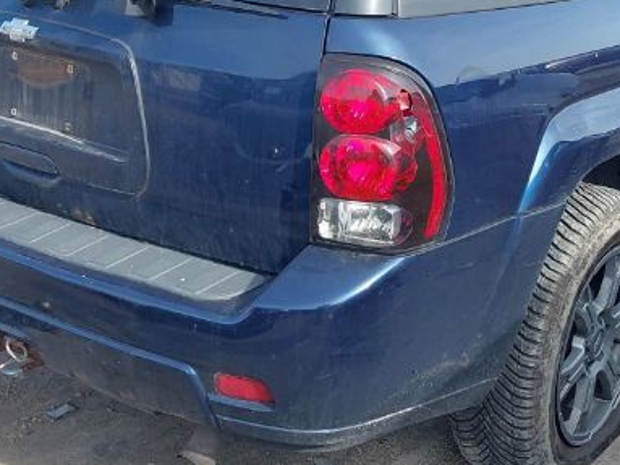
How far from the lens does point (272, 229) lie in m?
2.63

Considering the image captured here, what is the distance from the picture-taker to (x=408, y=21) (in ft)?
8.43

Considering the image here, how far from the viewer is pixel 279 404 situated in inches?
103

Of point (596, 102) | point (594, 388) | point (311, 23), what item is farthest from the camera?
point (594, 388)

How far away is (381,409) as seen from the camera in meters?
2.72

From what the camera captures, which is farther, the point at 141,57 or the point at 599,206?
the point at 599,206

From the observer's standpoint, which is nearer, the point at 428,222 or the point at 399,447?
the point at 428,222

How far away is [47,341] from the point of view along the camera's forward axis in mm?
2905

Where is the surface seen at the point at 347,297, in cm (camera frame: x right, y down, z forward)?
(8, 14, 252)

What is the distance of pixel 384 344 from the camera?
2.61m

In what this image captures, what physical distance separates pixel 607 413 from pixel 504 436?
0.55 meters

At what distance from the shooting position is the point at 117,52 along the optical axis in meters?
2.75

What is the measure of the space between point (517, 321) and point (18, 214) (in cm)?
134

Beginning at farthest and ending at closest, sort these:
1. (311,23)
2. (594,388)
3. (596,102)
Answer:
(594,388), (596,102), (311,23)

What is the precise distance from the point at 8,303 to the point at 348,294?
3.13 feet

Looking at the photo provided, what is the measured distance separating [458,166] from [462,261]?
0.24 metres

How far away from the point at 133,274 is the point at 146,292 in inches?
3.2

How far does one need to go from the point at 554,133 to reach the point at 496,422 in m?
0.84

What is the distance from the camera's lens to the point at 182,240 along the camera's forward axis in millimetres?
2795

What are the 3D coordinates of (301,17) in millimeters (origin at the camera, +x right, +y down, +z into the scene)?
(-18, -484, 2555)

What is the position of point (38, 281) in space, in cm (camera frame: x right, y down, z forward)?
(-66, 12, 284)

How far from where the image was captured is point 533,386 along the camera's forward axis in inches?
122
